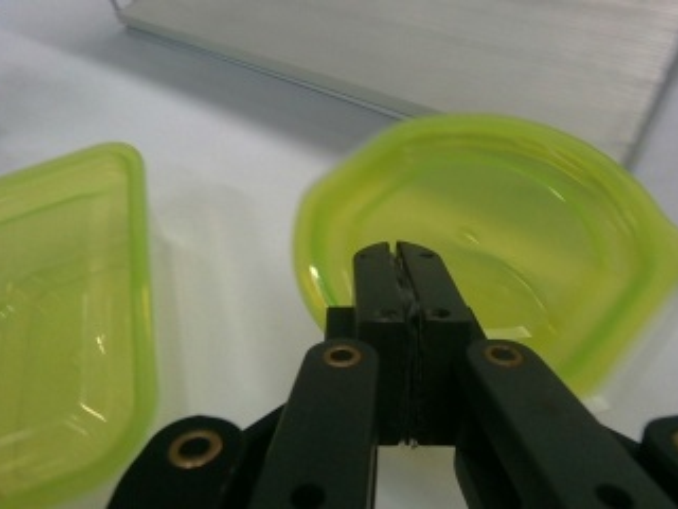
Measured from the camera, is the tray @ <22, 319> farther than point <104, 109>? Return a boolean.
false

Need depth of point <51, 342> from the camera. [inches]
8.3in

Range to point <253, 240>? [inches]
9.1in

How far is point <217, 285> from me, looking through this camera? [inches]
8.6in

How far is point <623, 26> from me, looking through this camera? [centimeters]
25.8cm

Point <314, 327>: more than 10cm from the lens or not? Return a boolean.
true

